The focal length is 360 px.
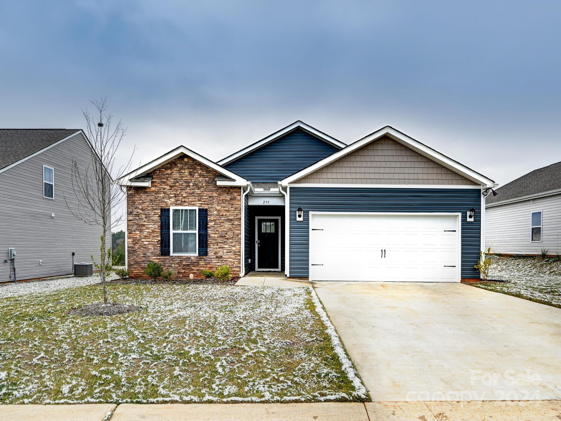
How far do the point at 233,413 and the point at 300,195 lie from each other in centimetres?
903

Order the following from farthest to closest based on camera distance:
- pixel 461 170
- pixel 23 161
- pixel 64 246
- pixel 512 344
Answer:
pixel 64 246
pixel 23 161
pixel 461 170
pixel 512 344

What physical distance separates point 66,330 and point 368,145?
31.6 ft

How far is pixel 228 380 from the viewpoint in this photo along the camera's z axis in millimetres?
3697

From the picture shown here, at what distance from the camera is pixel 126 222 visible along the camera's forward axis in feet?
39.2

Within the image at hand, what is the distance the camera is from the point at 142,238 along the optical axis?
1199 cm

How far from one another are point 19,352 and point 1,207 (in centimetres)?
1063

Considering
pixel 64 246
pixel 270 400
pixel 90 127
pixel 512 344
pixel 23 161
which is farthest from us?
pixel 64 246

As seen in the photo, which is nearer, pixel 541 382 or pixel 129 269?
pixel 541 382

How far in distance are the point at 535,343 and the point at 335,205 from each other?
715cm

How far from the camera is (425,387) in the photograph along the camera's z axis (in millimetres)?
3645

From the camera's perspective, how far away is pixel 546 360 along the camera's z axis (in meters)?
4.43

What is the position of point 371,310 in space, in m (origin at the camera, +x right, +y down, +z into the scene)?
(1.83, 2.01, 7.20)

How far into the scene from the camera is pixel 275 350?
4582 mm

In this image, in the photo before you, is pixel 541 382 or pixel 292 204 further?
pixel 292 204

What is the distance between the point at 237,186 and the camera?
12.1 metres

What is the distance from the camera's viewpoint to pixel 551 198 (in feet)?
58.9

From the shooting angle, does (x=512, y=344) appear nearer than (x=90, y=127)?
Yes

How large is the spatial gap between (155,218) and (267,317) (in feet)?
23.3

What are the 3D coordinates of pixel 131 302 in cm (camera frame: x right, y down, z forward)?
(-323, 200, 780)

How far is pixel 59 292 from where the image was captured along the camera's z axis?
31.3 feet

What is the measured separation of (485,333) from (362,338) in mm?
1995

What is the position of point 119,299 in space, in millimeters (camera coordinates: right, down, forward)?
(-3665, 2028, 8195)
